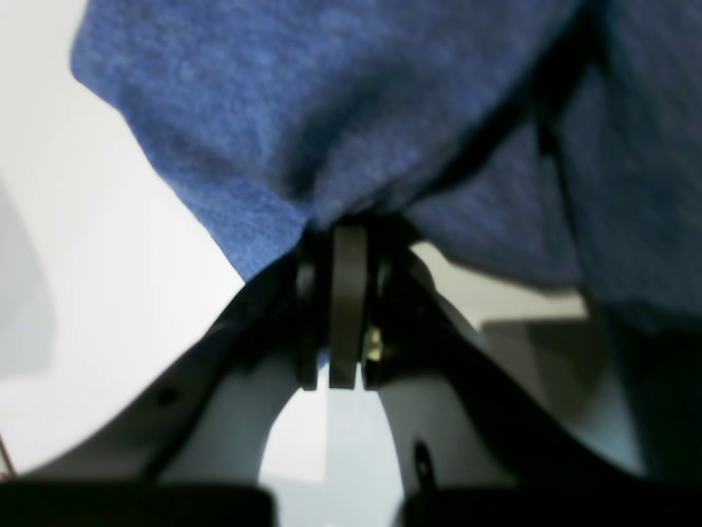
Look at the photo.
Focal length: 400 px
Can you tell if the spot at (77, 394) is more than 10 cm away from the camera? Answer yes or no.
yes

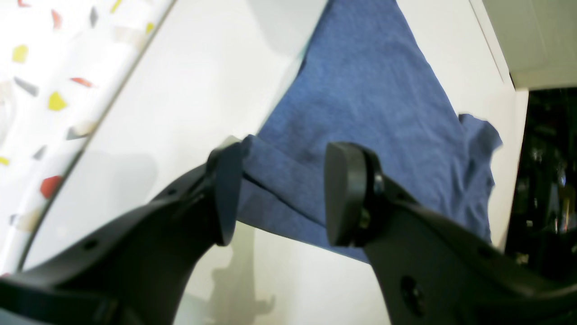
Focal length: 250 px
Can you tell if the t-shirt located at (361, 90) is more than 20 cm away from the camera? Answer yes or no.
yes

